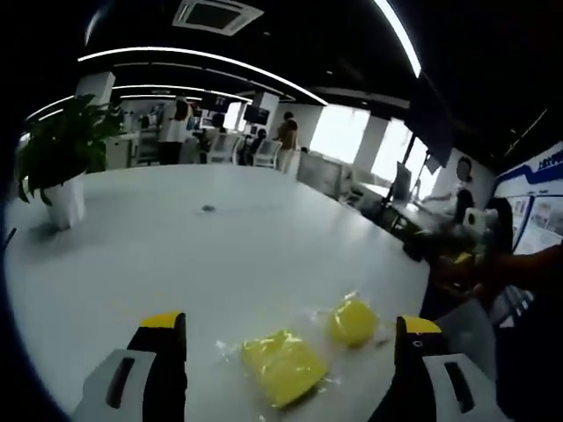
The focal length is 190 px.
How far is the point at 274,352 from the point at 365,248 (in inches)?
19.25

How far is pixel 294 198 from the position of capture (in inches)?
32.13

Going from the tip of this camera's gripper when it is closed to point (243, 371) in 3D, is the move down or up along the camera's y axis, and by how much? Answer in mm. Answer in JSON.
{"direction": "down", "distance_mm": 122}

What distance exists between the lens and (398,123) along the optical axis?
375.7 centimetres

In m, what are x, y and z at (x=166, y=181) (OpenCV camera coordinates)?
(-0.492, -0.192, 0.599)

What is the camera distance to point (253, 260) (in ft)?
1.224

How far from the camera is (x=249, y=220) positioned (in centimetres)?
51.9

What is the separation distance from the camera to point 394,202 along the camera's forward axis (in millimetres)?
892

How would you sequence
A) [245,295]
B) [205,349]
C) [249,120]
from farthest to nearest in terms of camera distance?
[249,120] → [245,295] → [205,349]

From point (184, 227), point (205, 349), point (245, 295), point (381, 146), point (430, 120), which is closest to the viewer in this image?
point (205, 349)

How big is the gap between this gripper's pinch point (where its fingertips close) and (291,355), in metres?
0.109

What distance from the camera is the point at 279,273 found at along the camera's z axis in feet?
1.183

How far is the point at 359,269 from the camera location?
18.04 inches

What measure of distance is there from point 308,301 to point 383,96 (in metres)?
4.605

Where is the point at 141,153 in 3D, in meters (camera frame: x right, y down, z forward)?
(-2.390, -1.223, 2.053)

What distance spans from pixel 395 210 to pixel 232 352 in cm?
92.4

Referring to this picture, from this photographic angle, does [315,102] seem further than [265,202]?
Yes

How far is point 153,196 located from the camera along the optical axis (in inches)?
18.42

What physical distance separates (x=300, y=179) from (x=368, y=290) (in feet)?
4.023

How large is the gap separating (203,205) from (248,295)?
0.353 m

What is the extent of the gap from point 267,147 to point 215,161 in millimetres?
1043

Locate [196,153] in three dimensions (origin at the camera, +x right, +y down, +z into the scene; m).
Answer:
(-1.558, -1.264, 2.599)

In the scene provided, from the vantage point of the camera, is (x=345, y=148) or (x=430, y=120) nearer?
(x=430, y=120)

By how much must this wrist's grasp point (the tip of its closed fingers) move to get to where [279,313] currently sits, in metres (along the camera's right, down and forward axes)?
(-0.016, 0.082, 0.152)

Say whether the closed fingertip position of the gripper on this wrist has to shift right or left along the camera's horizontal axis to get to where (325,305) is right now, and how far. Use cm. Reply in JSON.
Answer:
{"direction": "right", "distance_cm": 6.4}

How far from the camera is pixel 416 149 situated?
133.97 inches

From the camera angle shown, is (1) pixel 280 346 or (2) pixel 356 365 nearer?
(1) pixel 280 346
